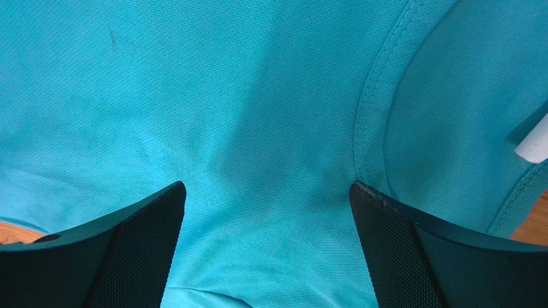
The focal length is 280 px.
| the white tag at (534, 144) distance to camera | 5 in |
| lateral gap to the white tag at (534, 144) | Right: 5 in |
